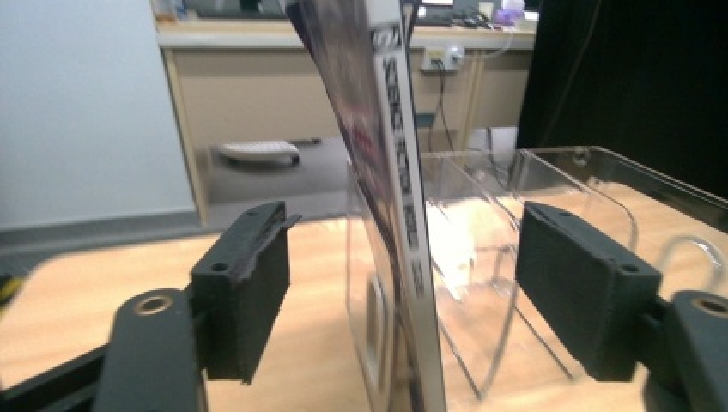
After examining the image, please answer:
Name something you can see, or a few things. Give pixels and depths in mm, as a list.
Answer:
- rack (593, 206): 339 mm

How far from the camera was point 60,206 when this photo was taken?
52.73 inches

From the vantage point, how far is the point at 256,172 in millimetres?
1879

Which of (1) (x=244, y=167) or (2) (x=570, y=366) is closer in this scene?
(2) (x=570, y=366)

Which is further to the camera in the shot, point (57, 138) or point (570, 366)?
point (57, 138)

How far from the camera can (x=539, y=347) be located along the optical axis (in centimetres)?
31.5

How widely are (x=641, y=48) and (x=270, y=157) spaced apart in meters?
1.60

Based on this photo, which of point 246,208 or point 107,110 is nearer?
point 107,110

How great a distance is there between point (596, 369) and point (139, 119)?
1480mm

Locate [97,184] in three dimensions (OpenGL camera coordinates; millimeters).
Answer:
(-966, 79, -1335)

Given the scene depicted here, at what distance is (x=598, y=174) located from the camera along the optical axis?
0.34 m

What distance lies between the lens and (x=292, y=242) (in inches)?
16.83

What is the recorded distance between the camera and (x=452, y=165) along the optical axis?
31.9cm

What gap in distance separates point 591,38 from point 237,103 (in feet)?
4.14

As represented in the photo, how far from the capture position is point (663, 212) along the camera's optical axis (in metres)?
0.30

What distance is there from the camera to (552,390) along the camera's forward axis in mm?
280

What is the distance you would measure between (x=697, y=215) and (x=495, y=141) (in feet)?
5.76

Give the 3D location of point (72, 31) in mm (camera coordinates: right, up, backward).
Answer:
(-866, 519, -1099)
